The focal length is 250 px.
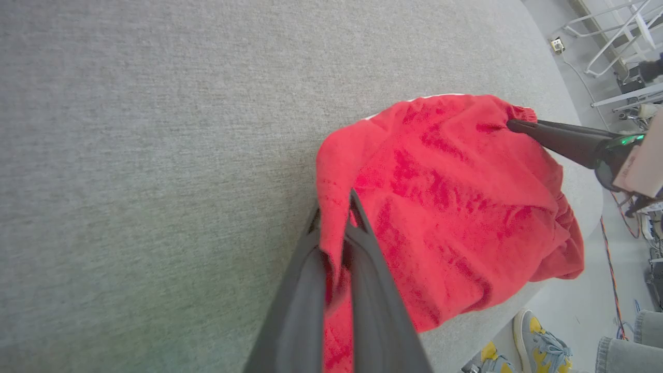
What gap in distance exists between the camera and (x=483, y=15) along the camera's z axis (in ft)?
1.194

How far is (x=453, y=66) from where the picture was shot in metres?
0.276

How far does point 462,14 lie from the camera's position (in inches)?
13.59

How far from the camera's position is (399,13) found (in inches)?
10.47
